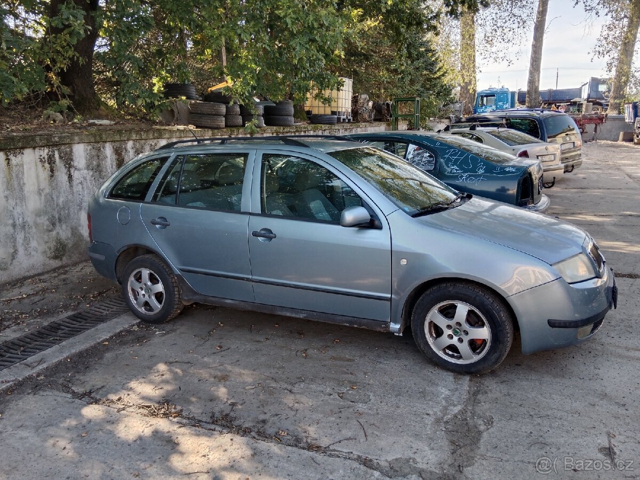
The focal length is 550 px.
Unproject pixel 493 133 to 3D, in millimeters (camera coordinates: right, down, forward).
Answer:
(3426, -2100, 10867)

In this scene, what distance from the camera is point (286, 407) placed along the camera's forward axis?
358 cm

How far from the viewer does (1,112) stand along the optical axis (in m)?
7.77

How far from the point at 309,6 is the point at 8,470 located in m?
6.47

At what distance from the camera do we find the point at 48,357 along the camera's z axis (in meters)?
4.35

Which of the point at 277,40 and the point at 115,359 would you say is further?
the point at 277,40

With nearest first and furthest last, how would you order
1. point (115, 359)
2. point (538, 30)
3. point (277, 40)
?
point (115, 359), point (277, 40), point (538, 30)

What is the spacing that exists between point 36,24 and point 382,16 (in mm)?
6637

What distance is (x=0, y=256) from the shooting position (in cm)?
603

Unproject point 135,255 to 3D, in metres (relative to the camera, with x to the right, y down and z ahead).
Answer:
(-1.74, 0.15, 5.17)

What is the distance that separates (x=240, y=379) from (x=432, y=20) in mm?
10712

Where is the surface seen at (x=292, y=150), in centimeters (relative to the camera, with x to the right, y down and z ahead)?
(-23, -72, 445)

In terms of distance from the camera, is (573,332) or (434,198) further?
(434,198)

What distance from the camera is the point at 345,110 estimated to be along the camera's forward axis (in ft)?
55.3

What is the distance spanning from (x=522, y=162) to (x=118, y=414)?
246 inches

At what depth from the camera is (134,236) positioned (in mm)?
4957

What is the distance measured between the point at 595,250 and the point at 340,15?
18.3 feet

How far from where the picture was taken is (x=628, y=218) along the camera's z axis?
909 centimetres

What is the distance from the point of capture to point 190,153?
490 centimetres

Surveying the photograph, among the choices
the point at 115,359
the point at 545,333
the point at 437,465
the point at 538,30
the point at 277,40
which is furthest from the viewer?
the point at 538,30

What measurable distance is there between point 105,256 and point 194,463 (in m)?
2.76

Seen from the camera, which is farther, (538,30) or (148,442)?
(538,30)

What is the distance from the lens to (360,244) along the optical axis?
3975 millimetres
